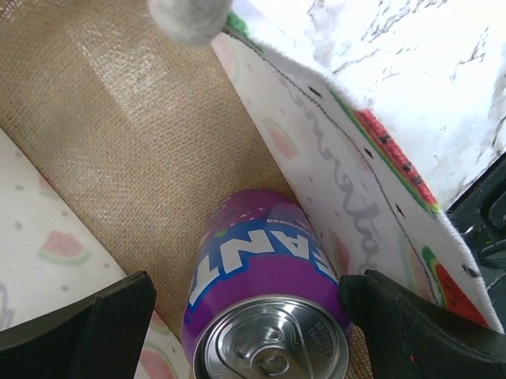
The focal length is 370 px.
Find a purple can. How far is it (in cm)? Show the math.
Location: (269, 323)
Edge pixels: (182, 331), (337, 282)
Size in pixels = sqrt((337 - 182)^2 + (331 - 282)^2) = 163 px
Physical size: about 5.7 cm
Depth = focal length * physical size / size in pixels = 370 * 5.7 / 163 = 12.9 cm
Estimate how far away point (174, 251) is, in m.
0.231
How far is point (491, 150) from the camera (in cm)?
23.4
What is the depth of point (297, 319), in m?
0.121
